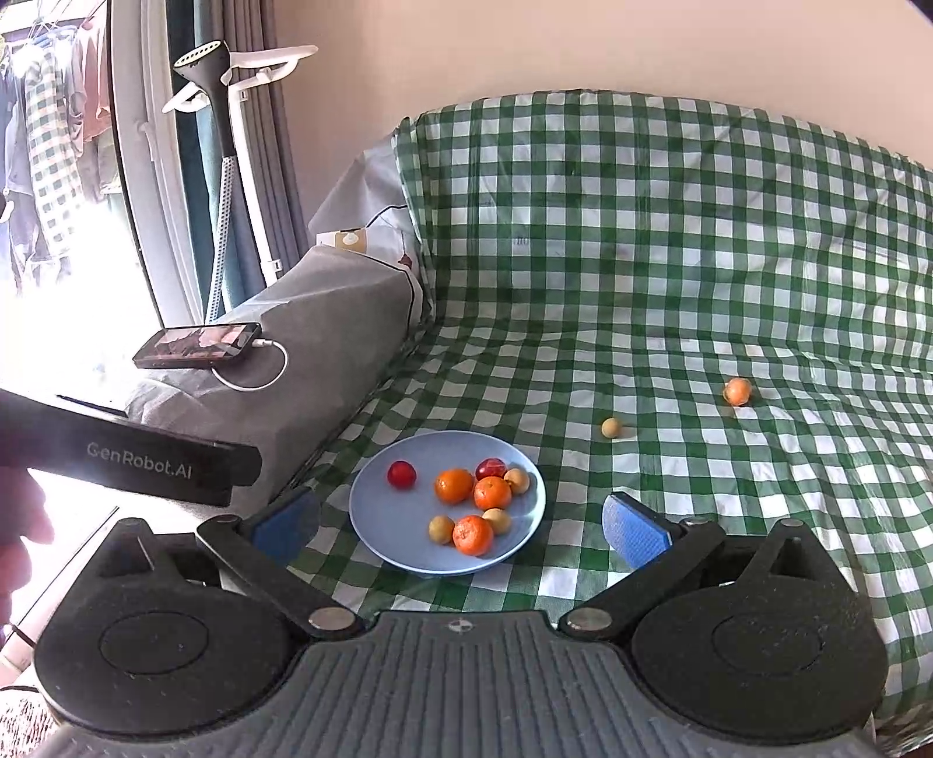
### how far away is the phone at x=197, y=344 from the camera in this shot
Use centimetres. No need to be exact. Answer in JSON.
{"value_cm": 41}

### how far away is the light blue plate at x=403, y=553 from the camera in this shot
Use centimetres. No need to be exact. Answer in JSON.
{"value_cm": 37}

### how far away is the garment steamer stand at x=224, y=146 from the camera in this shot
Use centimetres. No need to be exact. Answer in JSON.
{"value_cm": 65}

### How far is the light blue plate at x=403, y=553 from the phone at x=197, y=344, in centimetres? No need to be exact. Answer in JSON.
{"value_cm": 31}

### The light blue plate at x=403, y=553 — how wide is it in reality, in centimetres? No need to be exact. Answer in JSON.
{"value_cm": 19}

